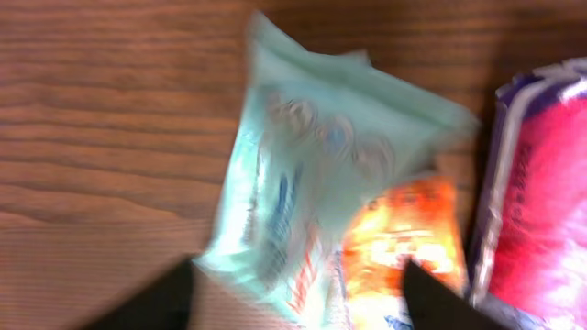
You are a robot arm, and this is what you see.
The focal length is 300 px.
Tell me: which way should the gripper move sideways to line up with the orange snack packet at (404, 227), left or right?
Right.

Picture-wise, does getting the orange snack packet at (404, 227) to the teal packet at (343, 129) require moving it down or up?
Up.

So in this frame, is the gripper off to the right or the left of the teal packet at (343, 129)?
Left.

